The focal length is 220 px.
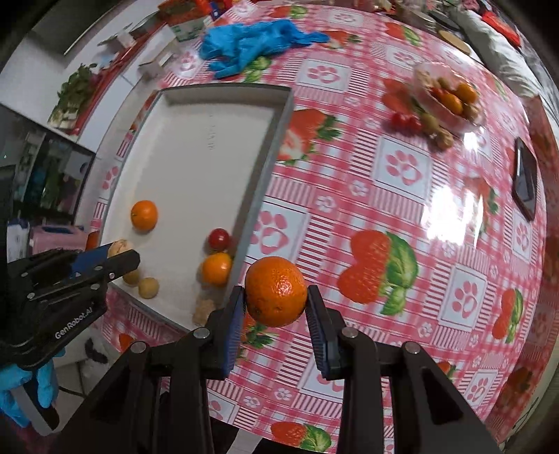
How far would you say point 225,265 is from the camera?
197mm

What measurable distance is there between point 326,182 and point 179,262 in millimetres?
188

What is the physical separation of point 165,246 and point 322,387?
0.248 metres

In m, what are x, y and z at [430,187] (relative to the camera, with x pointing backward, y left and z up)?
(-0.197, -0.181, 0.058)

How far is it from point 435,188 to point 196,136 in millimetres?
308

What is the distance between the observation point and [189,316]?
223 mm

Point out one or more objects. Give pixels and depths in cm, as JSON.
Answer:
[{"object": "tablecloth", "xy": [402, 217], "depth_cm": 20.0}, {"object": "whole orange", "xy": [276, 291], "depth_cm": 9.8}]

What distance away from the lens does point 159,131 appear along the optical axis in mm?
264

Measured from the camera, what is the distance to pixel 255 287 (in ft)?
0.333

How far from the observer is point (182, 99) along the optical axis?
0.838ft

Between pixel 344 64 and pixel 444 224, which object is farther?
pixel 344 64

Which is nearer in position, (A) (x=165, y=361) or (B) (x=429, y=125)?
(A) (x=165, y=361)

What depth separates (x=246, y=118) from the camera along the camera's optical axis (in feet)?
0.788

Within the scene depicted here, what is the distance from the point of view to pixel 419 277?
0.189 m

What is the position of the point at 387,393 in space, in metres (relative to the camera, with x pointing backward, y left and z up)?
(-0.175, -0.131, -0.180)

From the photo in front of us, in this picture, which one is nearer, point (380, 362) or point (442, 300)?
point (380, 362)

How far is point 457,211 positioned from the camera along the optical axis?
187 mm

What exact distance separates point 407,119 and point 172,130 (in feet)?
1.039
